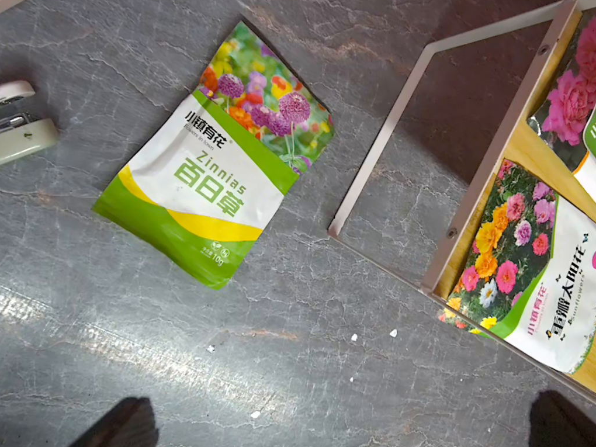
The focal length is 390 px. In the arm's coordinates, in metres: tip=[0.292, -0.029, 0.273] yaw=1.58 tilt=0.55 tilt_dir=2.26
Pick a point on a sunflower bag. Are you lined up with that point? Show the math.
Sunflower bag: pixel (194, 194)
Going straight down, the gripper lands at: (207, 216)
Gap right in the picture ≈ -0.010 m
Gap up in the picture ≈ 0.017 m
Picture right, in the arm's axes = (cos(yaw), sin(yaw)) = (cos(1.58), sin(1.58)) = (-0.009, 1.000)
Picture up, in the arm's axes = (-sin(yaw), cos(yaw)) = (-1.000, -0.009)
Move = gap right × picture right + gap up × picture up = -0.010 × (-0.009, 1.000) + 0.017 × (-1.000, -0.009) = (-0.017, -0.010) m
Goal = tip + move = (0.292, -0.029) + (-0.017, -0.010) = (0.275, -0.039) m
Distance to move = √((-0.017)² + (-0.010)²) = 0.01972 m
Lined up (within 0.02 m)? 0.01972 < 0.02, so yes
